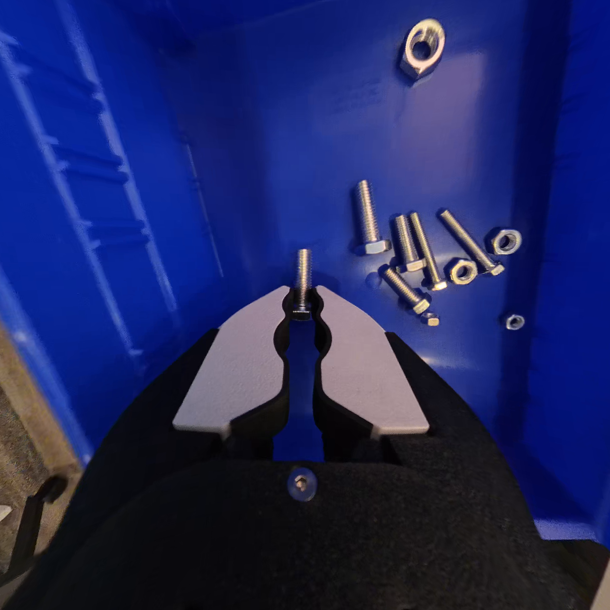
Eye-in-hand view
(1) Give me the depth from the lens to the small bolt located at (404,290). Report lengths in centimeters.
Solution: 14.5 centimeters.
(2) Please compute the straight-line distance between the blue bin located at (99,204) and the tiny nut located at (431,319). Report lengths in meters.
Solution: 0.161 meters.
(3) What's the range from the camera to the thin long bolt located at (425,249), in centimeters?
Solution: 13.8 centimeters.
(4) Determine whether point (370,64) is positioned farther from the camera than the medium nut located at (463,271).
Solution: No.
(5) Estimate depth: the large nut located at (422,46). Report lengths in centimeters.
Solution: 11.7 centimeters.
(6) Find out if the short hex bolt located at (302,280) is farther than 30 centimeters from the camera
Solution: No.
